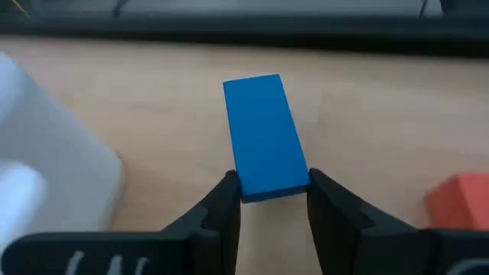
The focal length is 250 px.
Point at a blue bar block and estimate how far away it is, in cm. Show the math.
Position in the image: (269, 156)
Edge pixels: (232, 143), (295, 131)
Apparent span = √((295 - 232)² + (143 - 131)²) = 64 px
True span ≈ 2.9 cm
Distance = focal length × true span / apparent span = 250 × 2.9 / 64 = 11.3 cm
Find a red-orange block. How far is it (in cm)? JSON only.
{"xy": [457, 201], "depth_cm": 9.5}
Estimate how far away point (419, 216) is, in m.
0.12
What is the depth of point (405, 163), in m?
0.13
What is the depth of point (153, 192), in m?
0.15
